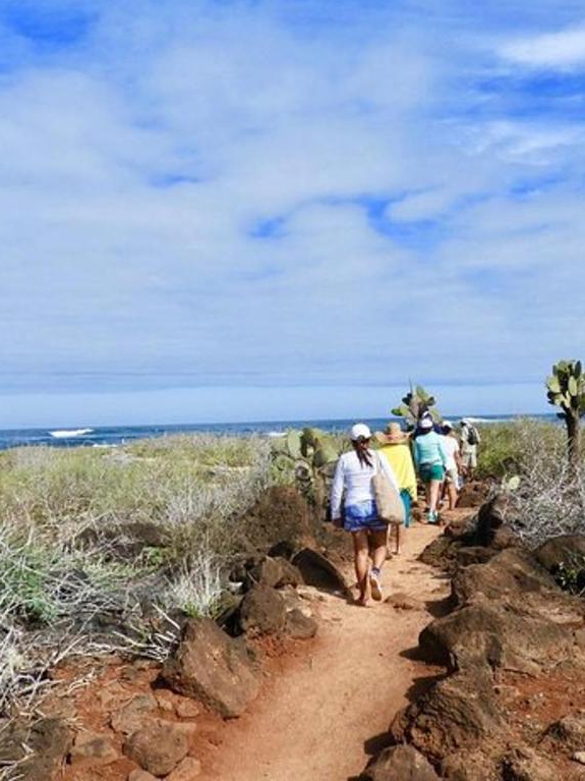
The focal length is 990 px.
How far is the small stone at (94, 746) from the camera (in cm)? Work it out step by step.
Edge pixels: (69, 750), (120, 750)
Real span ≈ 27.6 cm
Span in pixels = 120 − 69 = 51 px
Depth = focal length × real span ÷ span in pixels = 990 × 27.6 ÷ 51 = 535.8 cm
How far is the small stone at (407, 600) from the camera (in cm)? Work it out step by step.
Edge pixels: (384, 601), (425, 607)
Real span ≈ 34.4 cm
Span in pixels = √((425 − 384)² + (607 − 601)²) = 41 px
Depth = focal length × real span ÷ span in pixels = 990 × 34.4 ÷ 41 = 830.6 cm
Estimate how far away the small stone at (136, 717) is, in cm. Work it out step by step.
Edge pixels: (112, 729), (155, 699)
Real span ≈ 30.3 cm
Span in pixels = √((155 − 112)² + (729 − 699)²) = 52 px
Depth = focal length × real span ÷ span in pixels = 990 × 30.3 ÷ 52 = 576.9 cm
